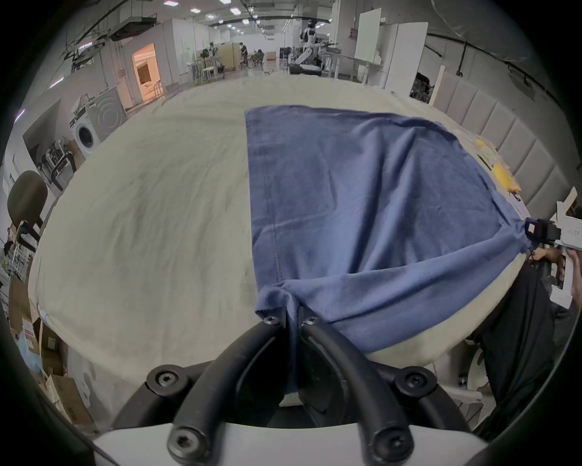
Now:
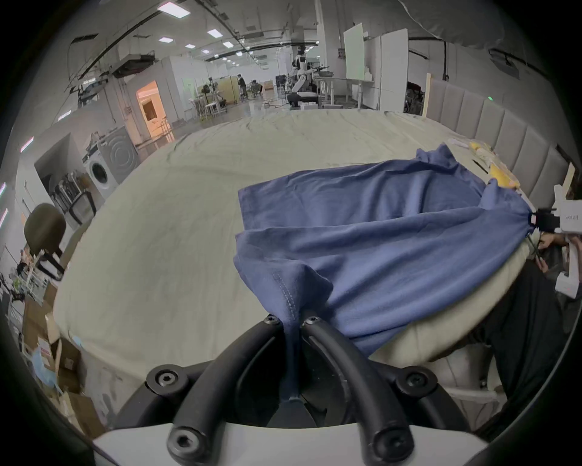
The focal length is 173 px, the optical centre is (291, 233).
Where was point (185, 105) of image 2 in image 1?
[182, 69]
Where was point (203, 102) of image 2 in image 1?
[200, 66]
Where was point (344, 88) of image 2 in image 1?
[350, 68]
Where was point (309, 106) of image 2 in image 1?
[311, 76]
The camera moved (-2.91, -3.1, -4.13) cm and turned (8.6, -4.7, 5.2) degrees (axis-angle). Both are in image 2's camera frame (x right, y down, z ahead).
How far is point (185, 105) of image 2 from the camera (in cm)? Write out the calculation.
Same point in image 1: (182, 69)
Lens distortion: too large to triangulate
Depth ≈ 427.5 cm
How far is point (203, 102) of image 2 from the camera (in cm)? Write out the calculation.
Same point in image 1: (200, 66)
Lens distortion: too large to triangulate
Depth ≈ 416.4 cm
